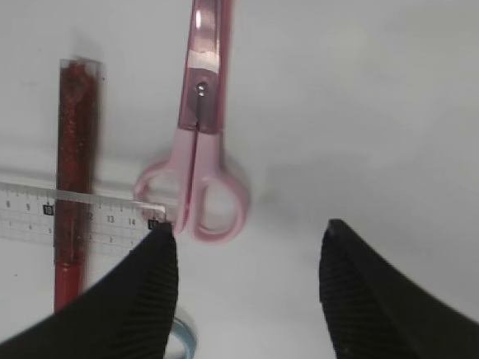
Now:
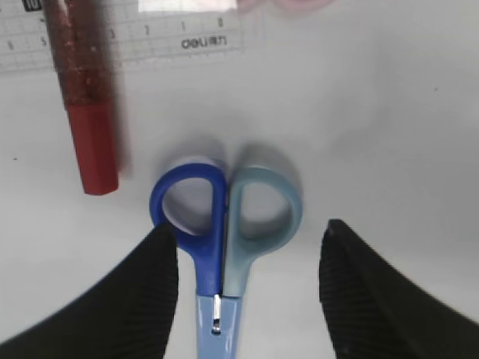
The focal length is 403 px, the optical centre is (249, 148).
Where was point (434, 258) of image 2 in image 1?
out of view
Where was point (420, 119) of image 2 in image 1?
[273, 314]
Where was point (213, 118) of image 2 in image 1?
hidden
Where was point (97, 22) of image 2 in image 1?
[83, 228]
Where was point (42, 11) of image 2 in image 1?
[53, 216]
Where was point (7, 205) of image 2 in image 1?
[2, 301]
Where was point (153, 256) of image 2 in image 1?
on the gripper
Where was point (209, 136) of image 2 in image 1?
hidden
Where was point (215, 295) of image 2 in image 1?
out of view
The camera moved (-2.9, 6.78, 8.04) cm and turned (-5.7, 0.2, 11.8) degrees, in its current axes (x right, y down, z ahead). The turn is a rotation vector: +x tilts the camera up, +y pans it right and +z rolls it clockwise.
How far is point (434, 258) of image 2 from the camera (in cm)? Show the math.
Same point in image 1: out of view, so can't triangulate
Depth ≈ 15.2 cm
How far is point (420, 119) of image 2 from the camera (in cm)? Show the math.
Same point in image 1: (273, 314)
Lens distortion: small
Corrected for the turn = (273, 314) rotated by (5.7, -0.2, -11.8) degrees = (299, 261)
Disparity in y = 261 - 119 = 142 px
Pixels from centre = 261 - 148 = 113 px
Depth = (focal length * move down - pixels from centre * move ahead) / disparity = (403 * 6.78 - 113 * 8.04) / 142 = (2732.34 - 908.52) / 142 = 1823.82 / 142 = 12.8 cm
